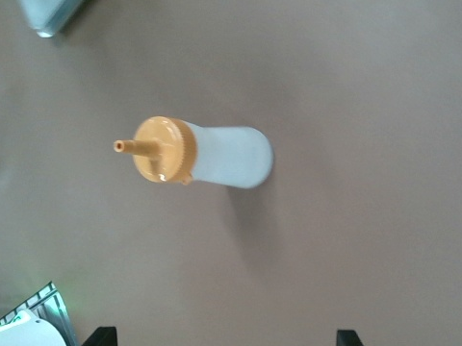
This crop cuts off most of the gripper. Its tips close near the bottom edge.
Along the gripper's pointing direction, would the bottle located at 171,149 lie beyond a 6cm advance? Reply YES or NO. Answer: YES
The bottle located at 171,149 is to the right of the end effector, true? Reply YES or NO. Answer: NO
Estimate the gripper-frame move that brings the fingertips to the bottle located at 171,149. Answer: left: 5.2cm, up: 8.5cm and forward: 13.7cm
